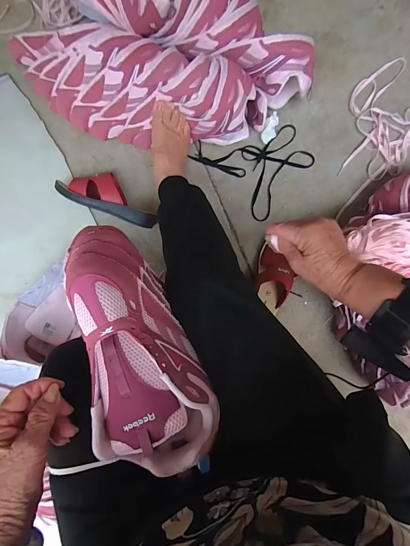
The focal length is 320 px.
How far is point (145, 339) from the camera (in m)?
0.313
